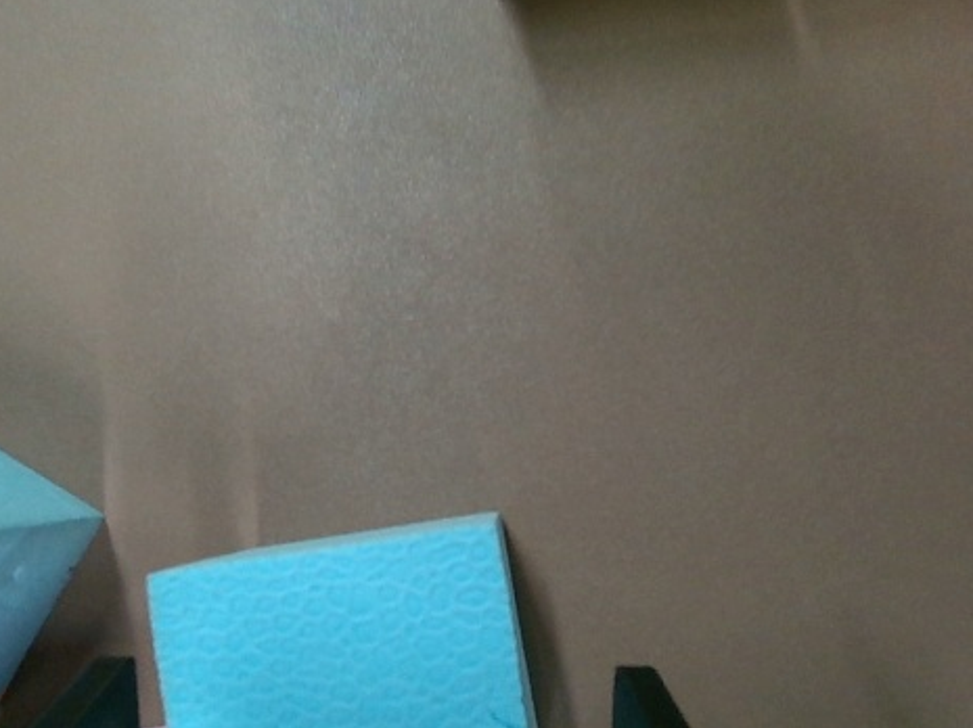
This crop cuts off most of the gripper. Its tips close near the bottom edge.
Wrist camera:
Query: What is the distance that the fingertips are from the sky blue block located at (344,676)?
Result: ~39 mm
